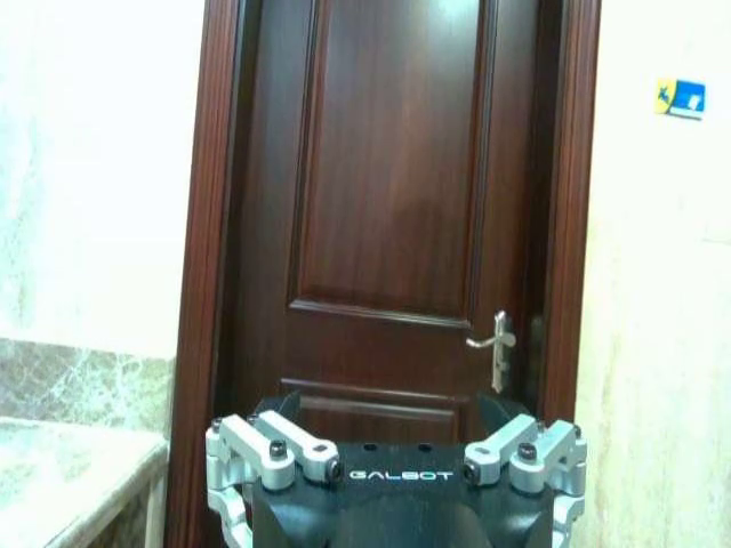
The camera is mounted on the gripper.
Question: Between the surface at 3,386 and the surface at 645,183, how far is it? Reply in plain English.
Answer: The segment joining the surface at 645,183 and the surface at 3,386 has a length of 52.8 inches.

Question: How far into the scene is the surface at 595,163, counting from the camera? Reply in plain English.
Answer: The range from the camera to the surface at 595,163 is 32.4 inches.

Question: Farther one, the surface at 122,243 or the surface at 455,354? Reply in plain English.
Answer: Of the surface at 122,243 and the surface at 455,354, the one sitting further away is the surface at 455,354.

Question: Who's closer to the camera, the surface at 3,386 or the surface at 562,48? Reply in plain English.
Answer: Of the surface at 3,386 and the surface at 562,48, the shallower in depth is the surface at 3,386.

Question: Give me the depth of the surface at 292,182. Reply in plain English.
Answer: The range from the camera to the surface at 292,182 is 33.6 inches.

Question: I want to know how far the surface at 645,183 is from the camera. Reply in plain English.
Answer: The surface at 645,183 lies at roughly 32.8 inches from the camera.

